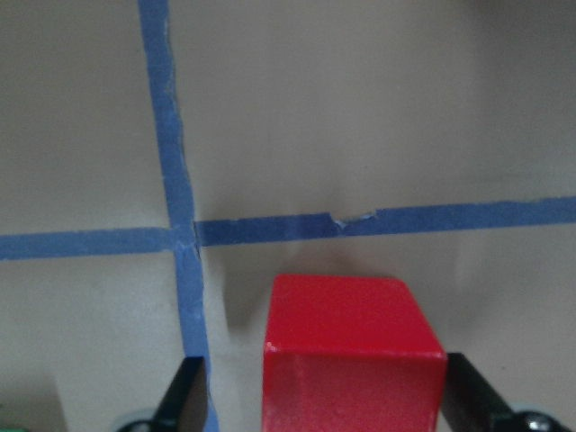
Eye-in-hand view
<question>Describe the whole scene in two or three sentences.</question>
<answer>A bright red block is at the bottom of the view, between dark gripper fingers. Beneath it is a plain greyish surface marked with strips of blue tape that cross each other. A small part of a green object shows in the bottom left corner.</answer>
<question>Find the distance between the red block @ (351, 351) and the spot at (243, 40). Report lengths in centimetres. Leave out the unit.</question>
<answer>10.3</answer>
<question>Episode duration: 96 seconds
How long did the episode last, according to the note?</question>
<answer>96 seconds</answer>
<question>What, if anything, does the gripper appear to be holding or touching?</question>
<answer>The gripper appears to be holding a red block between its fingers.</answer>
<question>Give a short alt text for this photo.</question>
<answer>Red block between gripper fingers above blue-taped surface</answer>
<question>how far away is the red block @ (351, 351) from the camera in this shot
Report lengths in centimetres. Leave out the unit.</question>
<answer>11.0</answer>
